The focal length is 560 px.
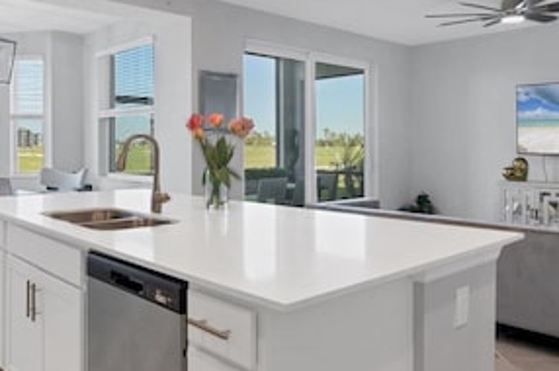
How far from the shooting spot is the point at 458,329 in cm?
188

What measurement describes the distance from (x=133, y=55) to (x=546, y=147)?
15.8ft

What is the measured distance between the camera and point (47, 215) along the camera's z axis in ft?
8.52

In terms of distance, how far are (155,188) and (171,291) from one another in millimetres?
1302

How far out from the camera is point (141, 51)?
5921 millimetres

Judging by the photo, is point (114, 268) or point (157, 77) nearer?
point (114, 268)

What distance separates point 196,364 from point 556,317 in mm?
2536

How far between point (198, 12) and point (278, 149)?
1870 millimetres

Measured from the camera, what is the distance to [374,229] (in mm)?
2237

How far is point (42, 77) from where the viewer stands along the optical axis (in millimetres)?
6871

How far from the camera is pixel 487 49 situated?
702cm

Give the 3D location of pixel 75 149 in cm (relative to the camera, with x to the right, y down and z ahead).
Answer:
(-267, -48, 707)

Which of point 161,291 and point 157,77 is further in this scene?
point 157,77

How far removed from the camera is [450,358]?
1.85m

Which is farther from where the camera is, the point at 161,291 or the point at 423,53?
the point at 423,53

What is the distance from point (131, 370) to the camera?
1.76 metres

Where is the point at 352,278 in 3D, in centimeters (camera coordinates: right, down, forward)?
(18, 23, 146)

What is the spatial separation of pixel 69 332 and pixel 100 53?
519 centimetres

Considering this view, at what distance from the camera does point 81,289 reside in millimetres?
1992

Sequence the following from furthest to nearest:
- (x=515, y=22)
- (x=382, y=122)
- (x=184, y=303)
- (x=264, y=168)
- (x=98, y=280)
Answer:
1. (x=382, y=122)
2. (x=264, y=168)
3. (x=515, y=22)
4. (x=98, y=280)
5. (x=184, y=303)

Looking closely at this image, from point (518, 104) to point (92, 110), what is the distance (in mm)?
5204

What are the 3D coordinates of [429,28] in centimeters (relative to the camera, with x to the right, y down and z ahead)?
(175, -188, 657)

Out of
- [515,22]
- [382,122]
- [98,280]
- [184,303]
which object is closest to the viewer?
[184,303]
